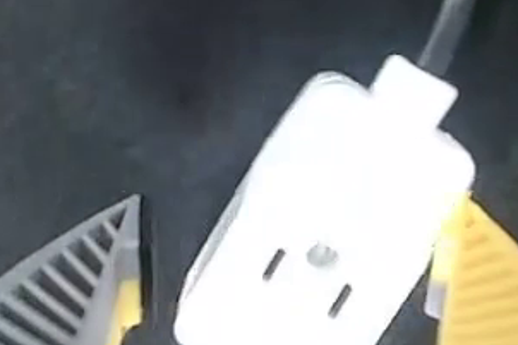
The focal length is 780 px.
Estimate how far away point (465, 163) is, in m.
0.115
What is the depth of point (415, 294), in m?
0.139
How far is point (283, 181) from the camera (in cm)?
11.6
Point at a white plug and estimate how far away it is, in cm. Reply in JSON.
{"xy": [316, 251], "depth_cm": 11.7}
